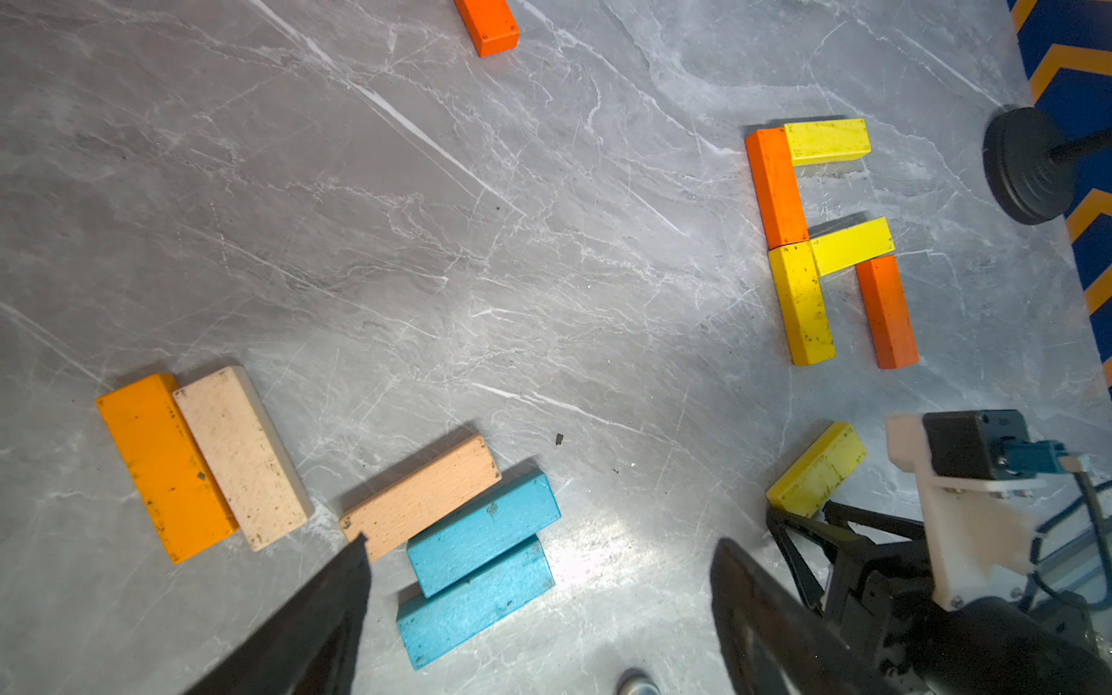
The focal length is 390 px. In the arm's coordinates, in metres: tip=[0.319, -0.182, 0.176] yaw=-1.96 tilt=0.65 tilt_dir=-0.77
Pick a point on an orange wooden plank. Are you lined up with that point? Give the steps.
Orange wooden plank: pixel (175, 483)
Spot straight below the gripper: (480, 462)
Offset right in the picture: about -0.153 m
Offset up in the picture: about -0.003 m
Picture right, in the arm's axes = (cos(yaw), sin(yaw)) = (cos(-1.96), sin(-1.96)) = (-0.379, -0.925)
Picture up, in the arm's axes = (-sin(yaw), cos(yaw)) = (0.925, -0.379)
Move = offset right * picture right + offset up * picture up = -0.153 * (-0.379, -0.925) + (-0.003) * (0.925, -0.379) = (0.055, 0.143) m
Target = tip + move = (0.319, -0.182) + (0.055, 0.143) = (0.374, -0.039) m
Length of the move = sqrt(0.055^2 + 0.143^2) = 0.153 m
Lined up (within 0.02 m)? 0.153 >= 0.02, so no
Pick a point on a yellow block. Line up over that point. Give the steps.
Yellow block: pixel (836, 454)
Spot straight below the gripper: (480, 462)
Offset right in the picture: about 0.276 m
Offset up in the picture: about -0.009 m (as if seen from straight overhead; perspective puts the point's pixel above the landing spot)
Picture right, in the arm's axes = (cos(yaw), sin(yaw)) = (cos(-1.96), sin(-1.96)) = (-0.379, -0.925)
Picture up, in the arm's axes = (-sin(yaw), cos(yaw)) = (0.925, -0.379)
Move = offset right * picture right + offset up * picture up = 0.276 * (-0.379, -0.925) + (-0.009) * (0.925, -0.379) = (-0.113, -0.252) m
Target = tip + move = (0.319, -0.182) + (-0.113, -0.252) = (0.206, -0.434) m
Length of the move = sqrt((-0.113)^2 + (-0.252)^2) = 0.276 m
Lined up already (within 0.02 m)? 0.276 >= 0.02, so no
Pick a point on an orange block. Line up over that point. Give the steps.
Orange block: pixel (878, 273)
Spot straight below the gripper: (480, 462)
Offset right in the picture: about 0.335 m
Offset up in the picture: about 0.131 m
Picture right, in the arm's axes = (cos(yaw), sin(yaw)) = (cos(-1.96), sin(-1.96)) = (-0.379, -0.925)
Picture up, in the arm's axes = (-sin(yaw), cos(yaw)) = (0.925, -0.379)
Move = offset right * picture right + offset up * picture up = 0.335 * (-0.379, -0.925) + 0.131 * (0.925, -0.379) = (-0.006, -0.360) m
Target = tip + move = (0.319, -0.182) + (-0.006, -0.360) = (0.313, -0.542) m
Length of the move = sqrt((-0.006)^2 + (-0.360)^2) = 0.360 m
Lined up already (within 0.02 m)? 0.360 >= 0.02, so no
